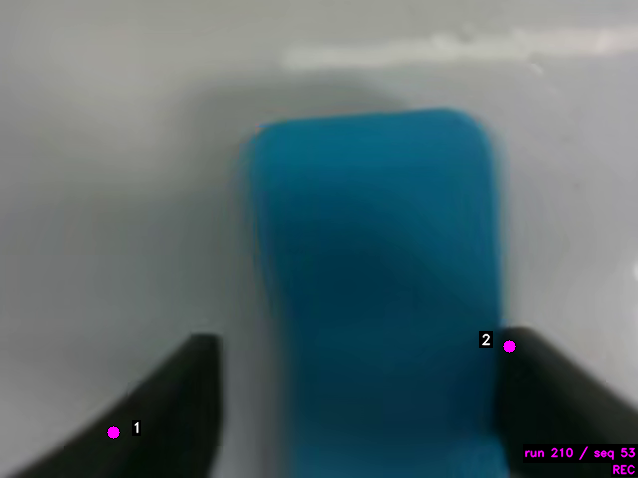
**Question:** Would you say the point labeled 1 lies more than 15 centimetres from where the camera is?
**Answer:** No

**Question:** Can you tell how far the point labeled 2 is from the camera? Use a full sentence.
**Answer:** Measured from the camera, the point labeled 2 is 9.4 centimetres away.

